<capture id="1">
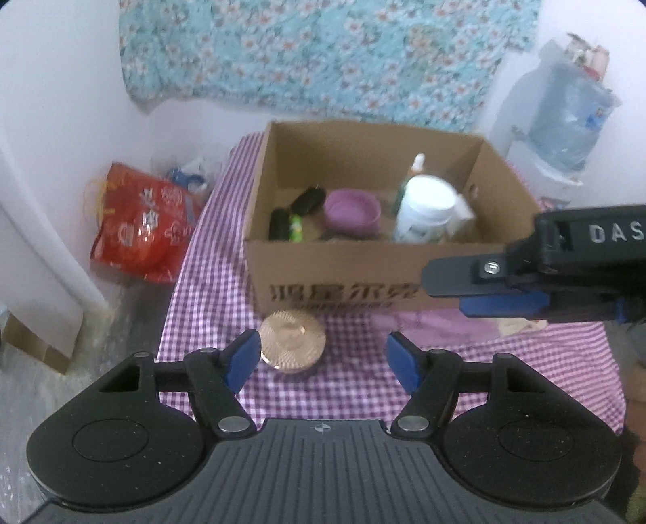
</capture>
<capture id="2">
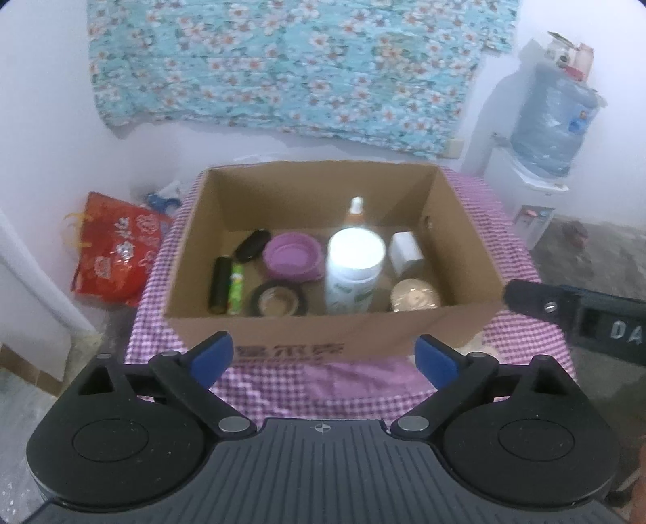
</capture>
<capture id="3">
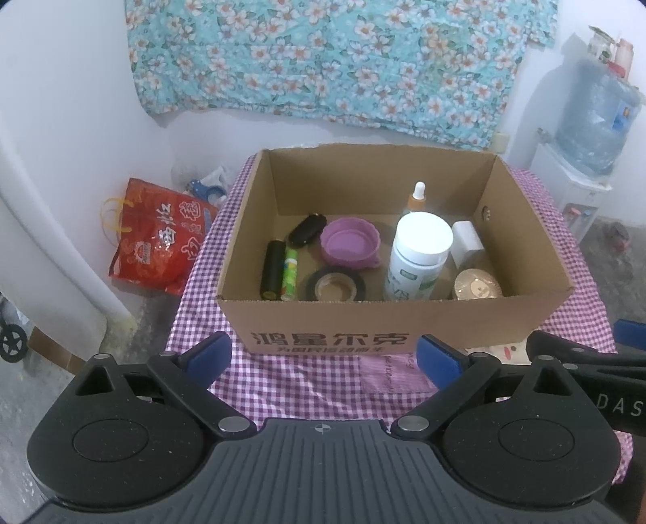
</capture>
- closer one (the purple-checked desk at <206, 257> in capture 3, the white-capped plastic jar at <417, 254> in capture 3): The white-capped plastic jar
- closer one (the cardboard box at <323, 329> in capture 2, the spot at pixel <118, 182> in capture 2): The cardboard box at <323, 329> in capture 2
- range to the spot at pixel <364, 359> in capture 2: 12 in
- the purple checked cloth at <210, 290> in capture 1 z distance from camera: 12 in
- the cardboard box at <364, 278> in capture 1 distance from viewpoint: 9 in
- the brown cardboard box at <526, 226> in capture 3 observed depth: 10 in
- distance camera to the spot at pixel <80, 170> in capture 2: 25 in
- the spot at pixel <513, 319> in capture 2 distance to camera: 13 in
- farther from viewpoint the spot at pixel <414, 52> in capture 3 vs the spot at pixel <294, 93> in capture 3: The spot at pixel <294, 93> in capture 3
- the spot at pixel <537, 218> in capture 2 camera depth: 35 in
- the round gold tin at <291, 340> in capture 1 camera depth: 10 in
